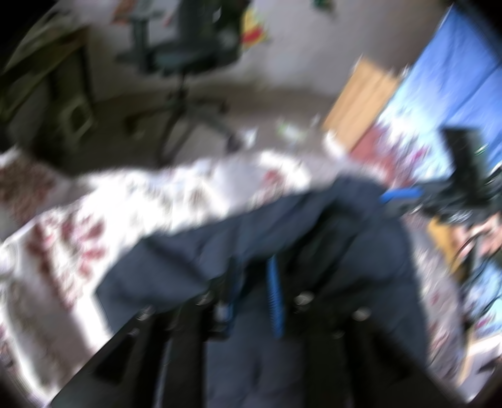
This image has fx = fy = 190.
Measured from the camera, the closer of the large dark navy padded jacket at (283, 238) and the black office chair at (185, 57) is the large dark navy padded jacket.
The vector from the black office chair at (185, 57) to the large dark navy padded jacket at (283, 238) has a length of 26.8 inches.
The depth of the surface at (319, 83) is 69.5 inches.
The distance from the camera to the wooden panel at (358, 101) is 40.3 inches.
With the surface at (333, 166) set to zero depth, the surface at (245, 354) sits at -8.0 inches.
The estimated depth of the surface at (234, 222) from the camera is 8.2 inches.
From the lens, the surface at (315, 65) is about 59.7 inches away.
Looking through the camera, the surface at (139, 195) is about 8.8 inches away.
